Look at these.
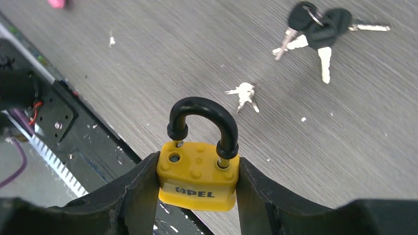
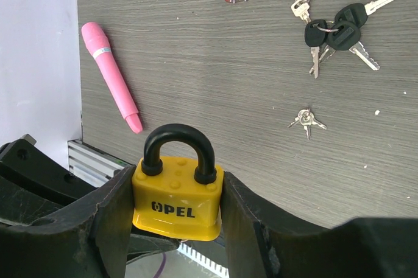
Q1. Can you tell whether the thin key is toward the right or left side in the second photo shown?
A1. right

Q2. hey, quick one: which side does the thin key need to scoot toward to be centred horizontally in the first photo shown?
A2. left

